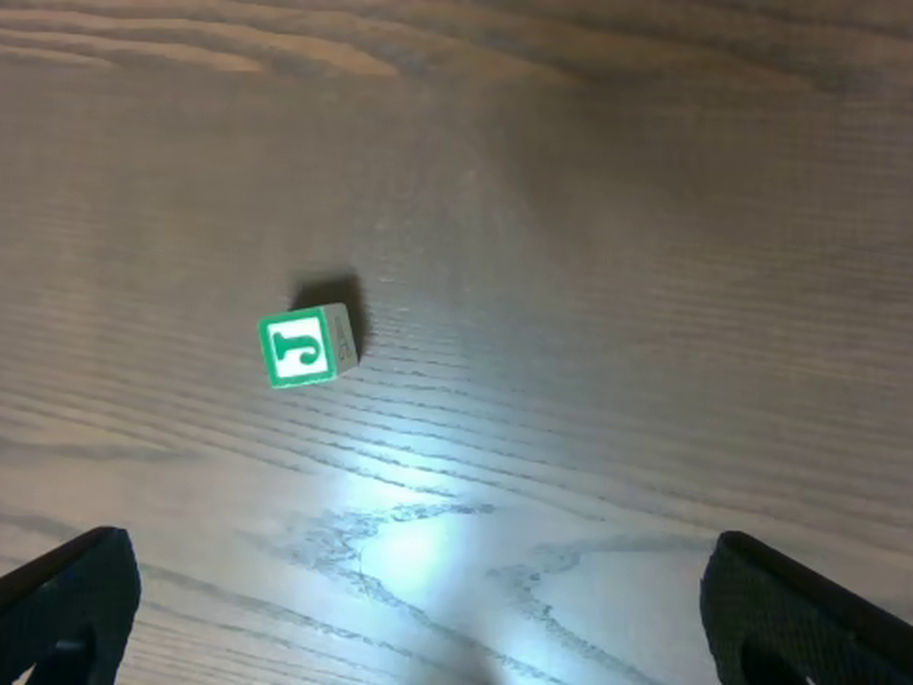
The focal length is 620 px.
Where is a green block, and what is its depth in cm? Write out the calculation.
Pixel: (305, 333)
Opposite edges: (265, 354), (353, 338)
Size in the image = √((353 - 265)² + (354 - 338)²) = 89 px
Physical size ≈ 3.8 cm
Distance from the camera = focal length · physical size / size in the image = 620 · 3.8 / 89 = 26.5 cm
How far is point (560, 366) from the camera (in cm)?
26.1
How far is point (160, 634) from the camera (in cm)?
31.6
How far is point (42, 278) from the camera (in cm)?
30.5
